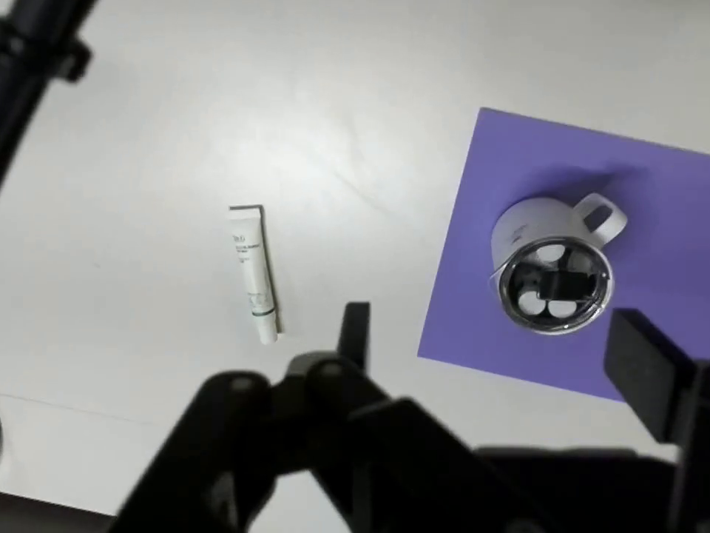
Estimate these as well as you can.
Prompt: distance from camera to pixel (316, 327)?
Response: approx. 22.6 in

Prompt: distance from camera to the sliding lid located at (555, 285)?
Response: approx. 16.1 in

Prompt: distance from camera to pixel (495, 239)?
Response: approx. 18.3 in

